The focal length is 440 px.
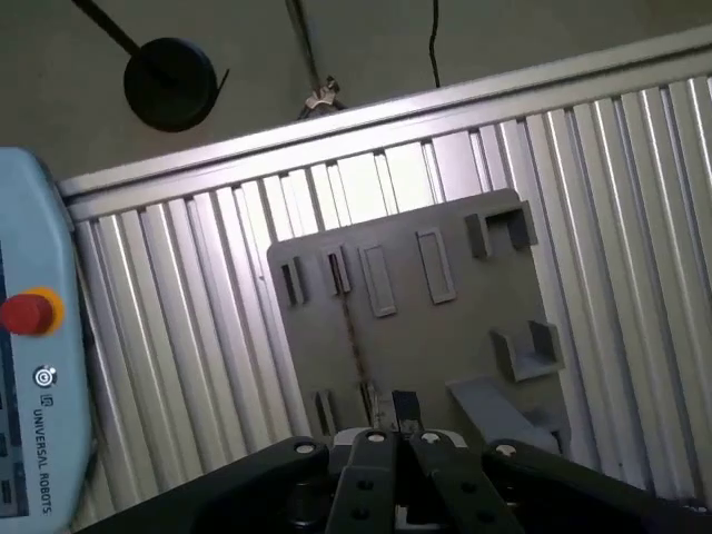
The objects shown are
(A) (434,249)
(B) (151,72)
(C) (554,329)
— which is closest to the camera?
(C) (554,329)

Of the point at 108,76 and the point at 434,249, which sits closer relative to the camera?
the point at 434,249

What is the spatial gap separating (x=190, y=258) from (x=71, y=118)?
1081 millimetres

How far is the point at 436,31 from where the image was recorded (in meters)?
1.134

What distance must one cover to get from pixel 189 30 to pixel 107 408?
1093 millimetres

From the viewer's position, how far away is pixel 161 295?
35.9cm

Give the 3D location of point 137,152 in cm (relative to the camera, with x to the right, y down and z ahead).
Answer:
(-57.7, -31.2, 114.9)

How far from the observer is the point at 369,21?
3.712 feet

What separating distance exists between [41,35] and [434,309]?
4.449ft

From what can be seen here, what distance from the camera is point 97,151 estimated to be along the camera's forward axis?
1.151 meters

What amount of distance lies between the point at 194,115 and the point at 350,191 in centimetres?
92.0

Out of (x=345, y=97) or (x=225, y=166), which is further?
(x=345, y=97)

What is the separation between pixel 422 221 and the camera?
13.65 inches

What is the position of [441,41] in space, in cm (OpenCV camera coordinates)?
(22.0, -59.9, 113.8)

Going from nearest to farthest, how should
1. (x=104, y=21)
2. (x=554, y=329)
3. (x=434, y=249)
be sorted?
(x=554, y=329) < (x=434, y=249) < (x=104, y=21)

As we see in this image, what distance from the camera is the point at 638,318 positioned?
36.0 cm

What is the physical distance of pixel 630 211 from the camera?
35.5 centimetres

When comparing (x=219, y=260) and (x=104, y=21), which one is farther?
(x=104, y=21)

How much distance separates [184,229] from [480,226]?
0.231 metres

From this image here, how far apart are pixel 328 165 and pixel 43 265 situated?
22.7 centimetres

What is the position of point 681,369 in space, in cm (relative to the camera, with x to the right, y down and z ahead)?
(26.8, 8.1, 35.9)

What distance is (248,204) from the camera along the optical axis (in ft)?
1.162

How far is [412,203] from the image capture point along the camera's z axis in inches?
13.96
